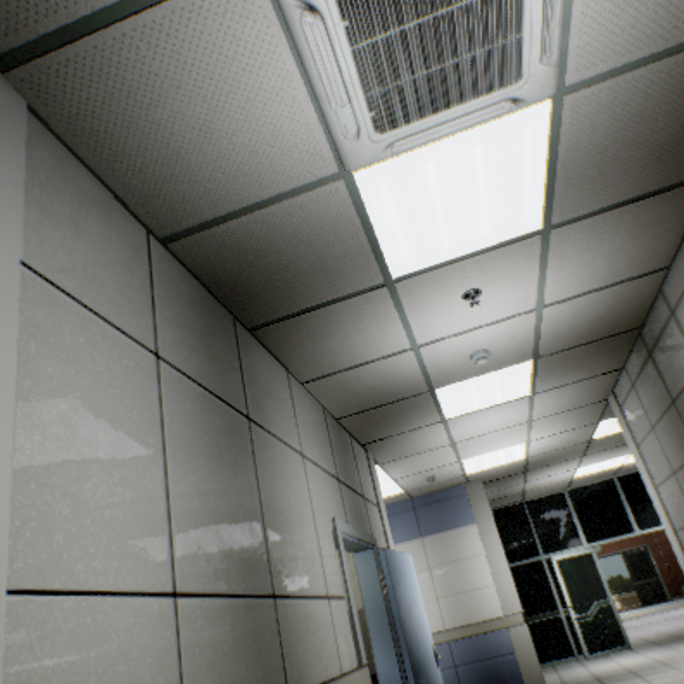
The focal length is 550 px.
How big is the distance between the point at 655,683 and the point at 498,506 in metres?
5.47

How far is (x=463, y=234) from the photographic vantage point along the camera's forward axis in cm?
327

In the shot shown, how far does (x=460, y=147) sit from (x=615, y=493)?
11.1m

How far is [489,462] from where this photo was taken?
8273 millimetres

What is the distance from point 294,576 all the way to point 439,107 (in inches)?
99.6

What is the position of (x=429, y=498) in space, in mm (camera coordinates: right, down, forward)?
(1520, 2724, 9302)

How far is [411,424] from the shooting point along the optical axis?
6008 millimetres

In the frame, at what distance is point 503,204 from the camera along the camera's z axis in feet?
10.2

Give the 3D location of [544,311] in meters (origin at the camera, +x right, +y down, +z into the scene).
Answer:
(1.60, -0.22, 4.33)

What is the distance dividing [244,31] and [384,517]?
17.2 feet

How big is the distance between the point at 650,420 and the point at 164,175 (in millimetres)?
5167

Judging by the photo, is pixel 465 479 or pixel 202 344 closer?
pixel 202 344

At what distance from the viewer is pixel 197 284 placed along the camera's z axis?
3.17 metres

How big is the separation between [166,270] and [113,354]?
2.70 feet

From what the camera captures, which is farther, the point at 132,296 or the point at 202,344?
the point at 202,344

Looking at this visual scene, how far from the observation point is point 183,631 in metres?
1.93

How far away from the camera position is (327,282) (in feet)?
11.2

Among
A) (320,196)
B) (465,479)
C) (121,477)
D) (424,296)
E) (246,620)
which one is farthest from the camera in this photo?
(465,479)

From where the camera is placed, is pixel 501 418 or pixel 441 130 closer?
pixel 441 130

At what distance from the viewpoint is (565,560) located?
10955 mm

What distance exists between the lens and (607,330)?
4888 millimetres

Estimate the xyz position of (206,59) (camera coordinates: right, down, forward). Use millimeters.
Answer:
(-483, -1006, 2098)

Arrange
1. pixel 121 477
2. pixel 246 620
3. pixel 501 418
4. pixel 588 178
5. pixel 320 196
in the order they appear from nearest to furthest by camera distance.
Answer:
pixel 121 477 → pixel 246 620 → pixel 320 196 → pixel 588 178 → pixel 501 418
